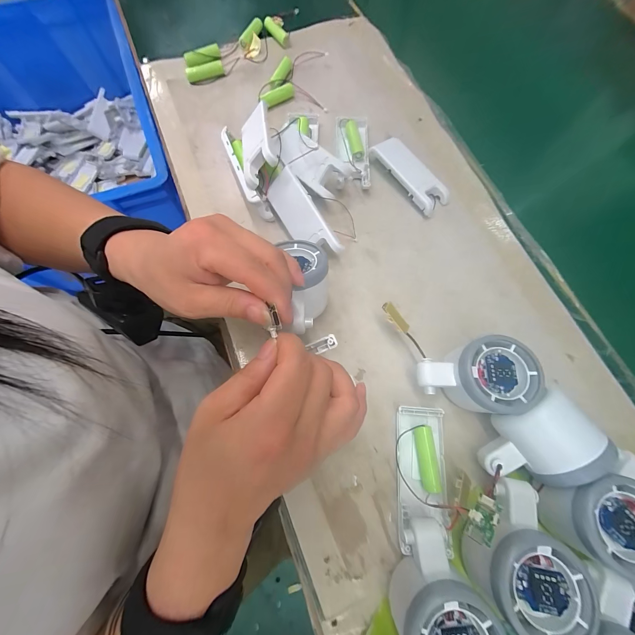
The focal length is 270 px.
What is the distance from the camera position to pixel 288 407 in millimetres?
126

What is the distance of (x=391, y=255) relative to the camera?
0.292 metres

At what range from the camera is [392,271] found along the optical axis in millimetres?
287

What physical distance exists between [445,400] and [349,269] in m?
0.155

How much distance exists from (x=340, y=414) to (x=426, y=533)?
11.9 centimetres

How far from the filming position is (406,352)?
25.8 centimetres

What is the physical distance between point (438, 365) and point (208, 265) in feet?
0.620

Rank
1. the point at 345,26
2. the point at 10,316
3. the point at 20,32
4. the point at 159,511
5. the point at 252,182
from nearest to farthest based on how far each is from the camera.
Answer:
1. the point at 10,316
2. the point at 159,511
3. the point at 252,182
4. the point at 345,26
5. the point at 20,32

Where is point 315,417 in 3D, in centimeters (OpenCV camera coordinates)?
(-0.1, 5.2, 14.0)

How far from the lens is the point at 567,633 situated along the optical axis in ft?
0.518

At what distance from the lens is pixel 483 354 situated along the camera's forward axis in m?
0.210

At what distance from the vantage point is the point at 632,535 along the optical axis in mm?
174

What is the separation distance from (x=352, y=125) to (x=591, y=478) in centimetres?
39.8

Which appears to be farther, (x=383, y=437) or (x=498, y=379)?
(x=383, y=437)

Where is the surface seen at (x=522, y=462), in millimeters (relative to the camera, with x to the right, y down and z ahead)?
(155, 109, 203)

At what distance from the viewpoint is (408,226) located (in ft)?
0.988

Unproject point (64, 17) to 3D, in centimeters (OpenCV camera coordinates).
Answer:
(-50.7, -60.1, 54.0)

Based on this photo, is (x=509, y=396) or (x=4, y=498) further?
(x=509, y=396)

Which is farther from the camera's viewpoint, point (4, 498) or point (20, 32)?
point (20, 32)

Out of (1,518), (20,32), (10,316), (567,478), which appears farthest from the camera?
(20,32)

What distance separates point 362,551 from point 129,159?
33.65 inches

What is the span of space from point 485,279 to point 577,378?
0.401 ft

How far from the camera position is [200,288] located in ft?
0.531
